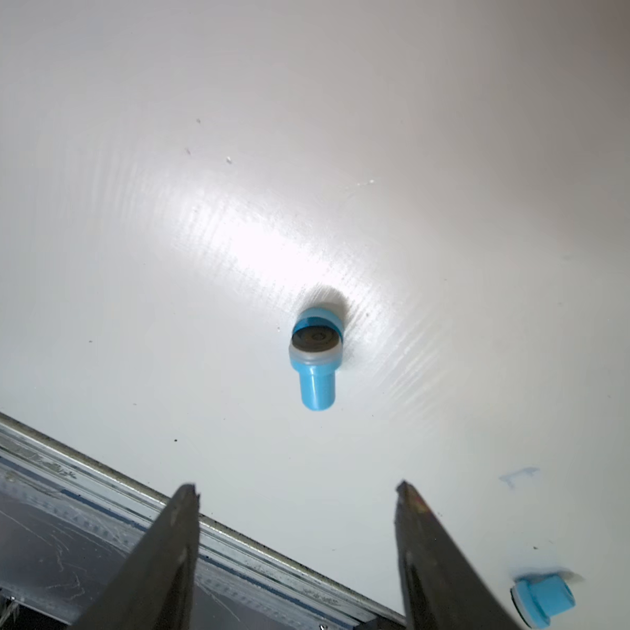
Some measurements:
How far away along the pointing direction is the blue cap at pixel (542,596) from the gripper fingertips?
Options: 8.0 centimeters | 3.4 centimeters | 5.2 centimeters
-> 8.0 centimeters
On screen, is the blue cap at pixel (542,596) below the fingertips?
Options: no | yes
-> yes
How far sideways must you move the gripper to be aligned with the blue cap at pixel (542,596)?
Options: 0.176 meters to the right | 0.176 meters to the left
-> 0.176 meters to the right
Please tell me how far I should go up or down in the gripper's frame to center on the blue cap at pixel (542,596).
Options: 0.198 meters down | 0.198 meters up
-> 0.198 meters down
